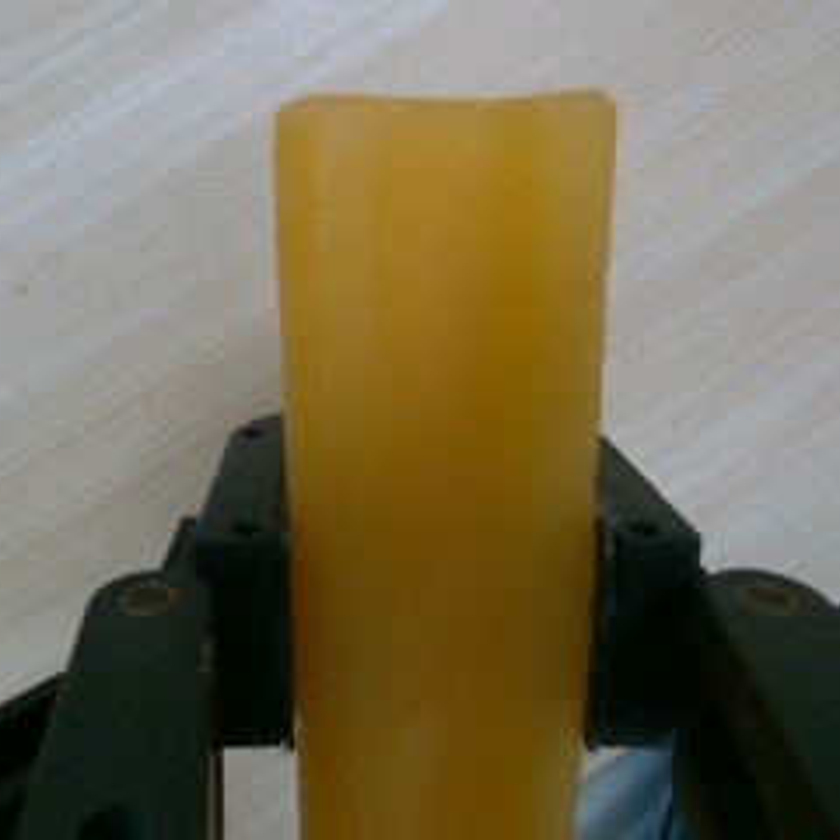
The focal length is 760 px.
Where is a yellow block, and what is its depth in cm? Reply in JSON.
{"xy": [446, 197], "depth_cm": 6.8}
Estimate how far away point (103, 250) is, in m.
0.174
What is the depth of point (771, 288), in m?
0.202
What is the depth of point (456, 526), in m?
0.075
